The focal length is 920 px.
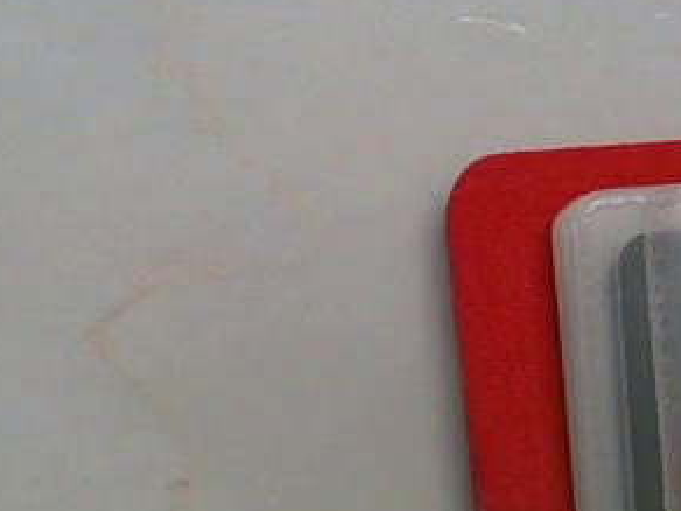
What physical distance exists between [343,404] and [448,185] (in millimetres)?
26

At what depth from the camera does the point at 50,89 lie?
0.098 meters

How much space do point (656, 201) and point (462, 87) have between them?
0.024 m

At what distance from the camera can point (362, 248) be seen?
0.097 meters

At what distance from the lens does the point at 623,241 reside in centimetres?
9.8

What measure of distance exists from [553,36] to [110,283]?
0.054 meters

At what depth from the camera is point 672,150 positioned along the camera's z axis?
100 millimetres

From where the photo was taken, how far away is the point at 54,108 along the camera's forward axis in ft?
0.320

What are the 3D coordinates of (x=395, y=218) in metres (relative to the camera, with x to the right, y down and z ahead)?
(0.006, -0.004, 0.098)

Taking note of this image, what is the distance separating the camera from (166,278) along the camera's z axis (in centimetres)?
9.6

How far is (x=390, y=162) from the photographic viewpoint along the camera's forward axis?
98 mm

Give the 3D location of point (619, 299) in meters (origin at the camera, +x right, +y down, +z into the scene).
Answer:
(0.030, 0.005, 0.097)

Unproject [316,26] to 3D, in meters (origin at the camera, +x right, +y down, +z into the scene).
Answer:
(-0.003, -0.024, 0.100)

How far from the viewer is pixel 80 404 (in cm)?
9.4

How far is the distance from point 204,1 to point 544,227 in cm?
4.3

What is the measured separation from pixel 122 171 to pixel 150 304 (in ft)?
0.046

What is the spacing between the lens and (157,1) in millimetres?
99
